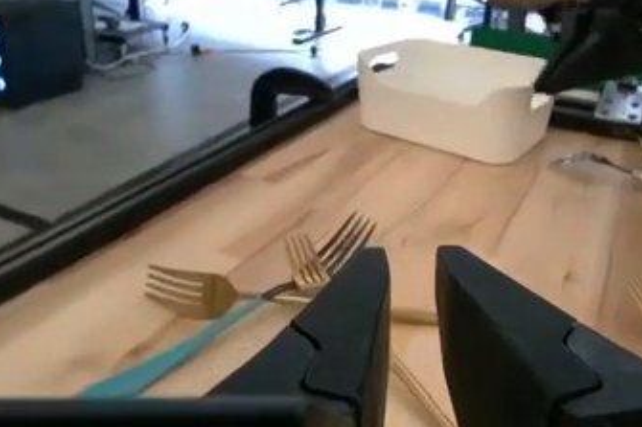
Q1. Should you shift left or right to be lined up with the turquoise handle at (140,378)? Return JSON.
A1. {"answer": "left"}

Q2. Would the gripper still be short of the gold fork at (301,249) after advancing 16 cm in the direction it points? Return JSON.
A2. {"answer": true}

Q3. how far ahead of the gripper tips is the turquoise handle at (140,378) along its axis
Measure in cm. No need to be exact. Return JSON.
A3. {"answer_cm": 17}

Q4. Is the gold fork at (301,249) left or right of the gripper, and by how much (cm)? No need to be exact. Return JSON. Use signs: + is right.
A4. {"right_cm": -5}

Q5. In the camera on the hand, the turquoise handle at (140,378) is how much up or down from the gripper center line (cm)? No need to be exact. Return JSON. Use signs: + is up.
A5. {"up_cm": -16}

